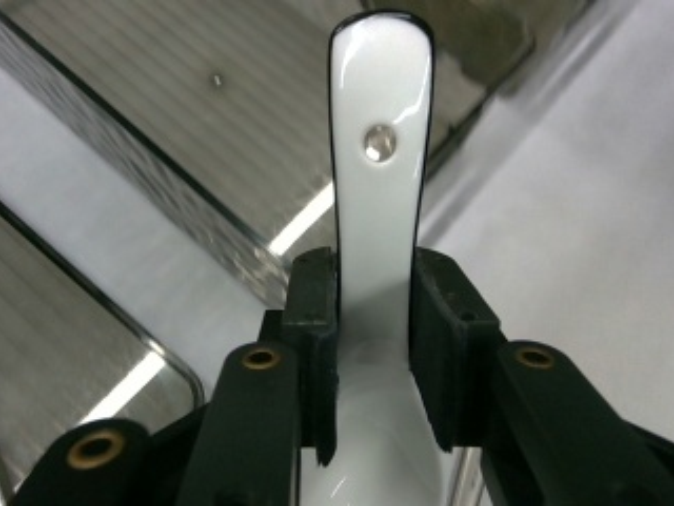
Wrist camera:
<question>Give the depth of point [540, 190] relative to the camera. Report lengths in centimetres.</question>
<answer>roughly 26.2 cm</answer>
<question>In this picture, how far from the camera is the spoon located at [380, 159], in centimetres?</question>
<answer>roughly 8.2 cm</answer>
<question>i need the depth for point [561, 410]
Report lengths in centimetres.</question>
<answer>roughly 5.6 cm</answer>
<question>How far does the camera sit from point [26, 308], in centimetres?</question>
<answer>roughly 20.1 cm</answer>
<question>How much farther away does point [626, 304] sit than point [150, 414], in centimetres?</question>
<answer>roughly 5.0 cm</answer>
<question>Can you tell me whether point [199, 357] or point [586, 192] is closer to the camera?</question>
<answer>point [199, 357]</answer>
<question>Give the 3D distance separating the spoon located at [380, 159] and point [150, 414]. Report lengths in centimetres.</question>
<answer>roughly 16.4 cm</answer>
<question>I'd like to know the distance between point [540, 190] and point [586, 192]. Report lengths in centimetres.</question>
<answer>roughly 2.9 cm</answer>
